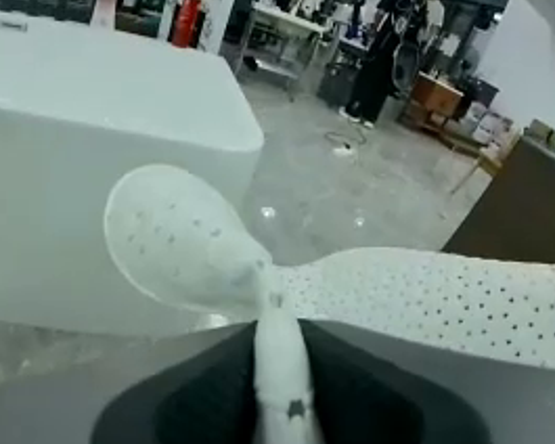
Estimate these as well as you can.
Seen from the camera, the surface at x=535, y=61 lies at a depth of 13.6 feet.
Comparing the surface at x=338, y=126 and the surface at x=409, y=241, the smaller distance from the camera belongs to the surface at x=409, y=241.
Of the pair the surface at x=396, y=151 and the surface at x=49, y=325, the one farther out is the surface at x=396, y=151.
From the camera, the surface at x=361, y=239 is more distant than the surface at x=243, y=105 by 2.7 feet.
